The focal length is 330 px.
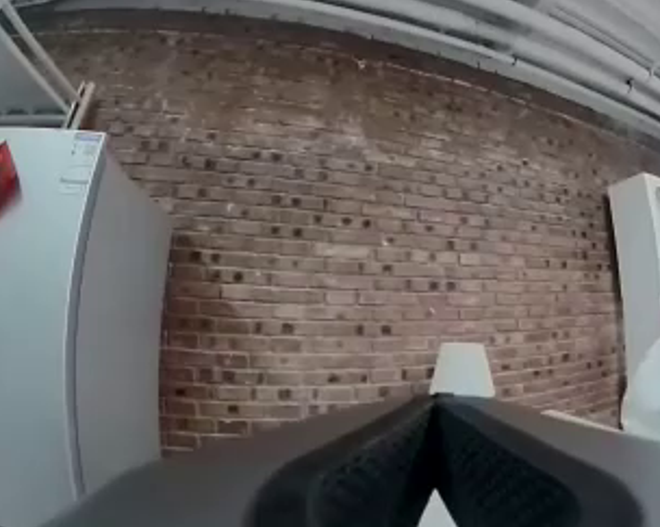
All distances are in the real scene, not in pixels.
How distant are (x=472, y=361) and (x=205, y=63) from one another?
1.56m

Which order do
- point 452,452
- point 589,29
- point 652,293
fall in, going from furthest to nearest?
point 589,29 > point 652,293 > point 452,452

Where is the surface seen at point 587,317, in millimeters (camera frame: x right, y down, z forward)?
(1281, 309, 1323)

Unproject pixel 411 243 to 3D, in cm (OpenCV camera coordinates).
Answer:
(32.1, -7.7, 128.3)

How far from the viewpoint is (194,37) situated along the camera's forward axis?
1.31 m

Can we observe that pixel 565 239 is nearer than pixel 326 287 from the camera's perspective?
No

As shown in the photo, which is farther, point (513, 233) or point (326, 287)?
point (513, 233)

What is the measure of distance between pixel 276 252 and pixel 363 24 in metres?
1.16

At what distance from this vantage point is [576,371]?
1271mm

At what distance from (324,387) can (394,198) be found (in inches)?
30.46

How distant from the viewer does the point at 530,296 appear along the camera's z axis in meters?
1.31

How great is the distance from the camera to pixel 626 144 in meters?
1.56

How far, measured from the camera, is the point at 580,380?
1.27 metres

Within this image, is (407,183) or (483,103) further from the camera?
(483,103)

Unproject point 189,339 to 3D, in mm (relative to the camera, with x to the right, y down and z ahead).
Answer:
(-487, 260, 1151)

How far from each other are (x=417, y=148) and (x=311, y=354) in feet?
3.14

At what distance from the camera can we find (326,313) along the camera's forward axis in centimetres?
120.9

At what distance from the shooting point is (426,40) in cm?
141.7

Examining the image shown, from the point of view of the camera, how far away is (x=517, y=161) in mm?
1406

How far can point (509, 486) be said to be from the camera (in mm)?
67

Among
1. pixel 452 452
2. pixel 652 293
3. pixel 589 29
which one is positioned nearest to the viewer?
pixel 452 452

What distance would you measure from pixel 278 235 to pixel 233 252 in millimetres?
173

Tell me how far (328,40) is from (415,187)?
83.8 centimetres
